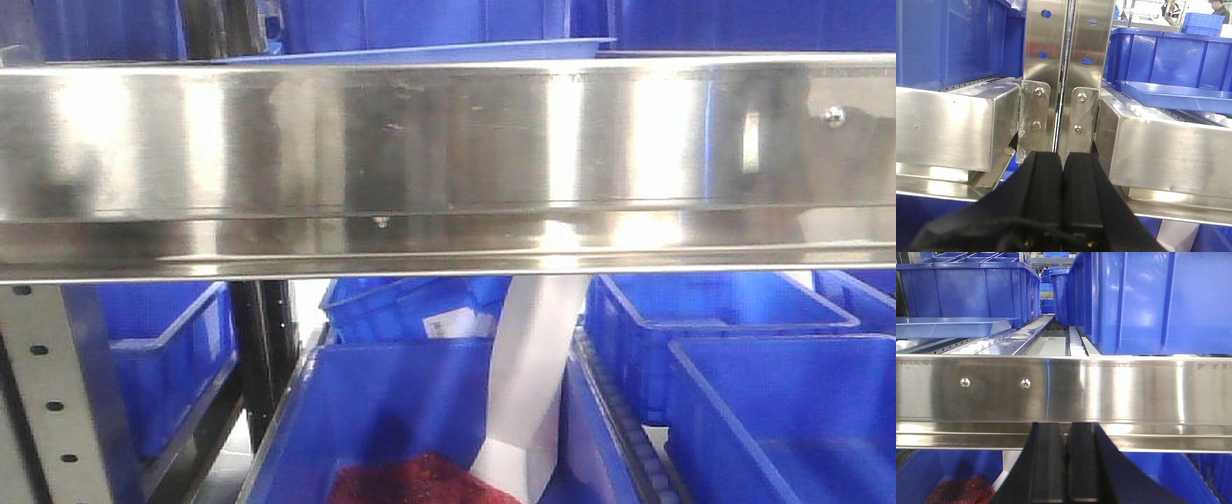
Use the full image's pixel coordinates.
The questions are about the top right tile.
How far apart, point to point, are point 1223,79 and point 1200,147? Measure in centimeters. 59.6
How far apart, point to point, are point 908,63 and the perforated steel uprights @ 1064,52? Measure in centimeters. 17.8
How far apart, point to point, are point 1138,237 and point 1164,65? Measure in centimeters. 71.8
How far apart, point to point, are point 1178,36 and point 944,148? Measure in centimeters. 66.8
